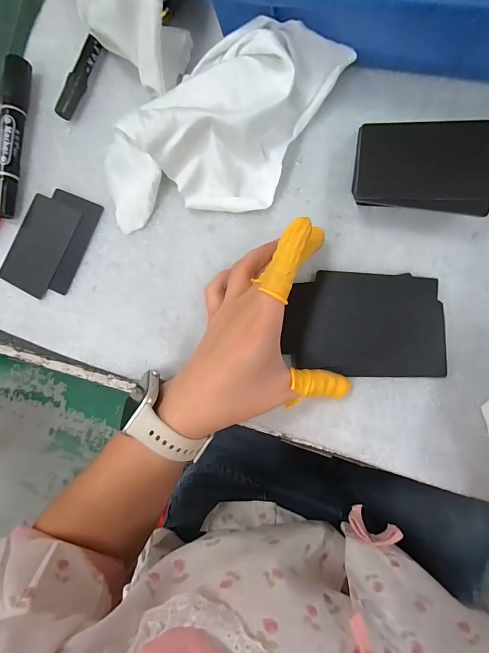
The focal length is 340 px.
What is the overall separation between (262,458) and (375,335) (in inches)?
8.83

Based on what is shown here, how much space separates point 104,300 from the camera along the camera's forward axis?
28.5 cm

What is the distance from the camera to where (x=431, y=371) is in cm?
23.8

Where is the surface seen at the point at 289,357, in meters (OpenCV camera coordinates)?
(0.035, 0.024, 0.257)

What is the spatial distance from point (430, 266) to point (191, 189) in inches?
7.58

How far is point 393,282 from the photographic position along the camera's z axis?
24.8 centimetres

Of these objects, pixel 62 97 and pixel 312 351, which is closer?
pixel 312 351

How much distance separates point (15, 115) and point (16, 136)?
19mm

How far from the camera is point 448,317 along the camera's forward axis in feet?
0.785

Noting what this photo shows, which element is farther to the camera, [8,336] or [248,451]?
[248,451]

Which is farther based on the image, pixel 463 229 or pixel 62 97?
pixel 62 97

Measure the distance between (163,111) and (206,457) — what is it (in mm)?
363

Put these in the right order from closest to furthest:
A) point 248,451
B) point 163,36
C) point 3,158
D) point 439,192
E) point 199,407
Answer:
point 199,407, point 439,192, point 163,36, point 3,158, point 248,451

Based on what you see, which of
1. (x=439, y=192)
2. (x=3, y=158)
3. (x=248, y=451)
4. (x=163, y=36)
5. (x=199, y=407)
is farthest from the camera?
(x=248, y=451)

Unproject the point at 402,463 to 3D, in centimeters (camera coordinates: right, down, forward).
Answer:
(11.2, 9.7, 23.7)

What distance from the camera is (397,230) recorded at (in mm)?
251

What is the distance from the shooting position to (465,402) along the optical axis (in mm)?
232

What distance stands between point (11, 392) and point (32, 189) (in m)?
1.111

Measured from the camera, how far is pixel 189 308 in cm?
27.4

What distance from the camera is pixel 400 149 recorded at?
234 mm

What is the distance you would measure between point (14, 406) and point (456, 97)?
138.1 centimetres

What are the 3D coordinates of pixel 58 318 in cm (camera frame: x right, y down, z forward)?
(-16.3, -0.7, 29.4)

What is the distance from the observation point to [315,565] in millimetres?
249
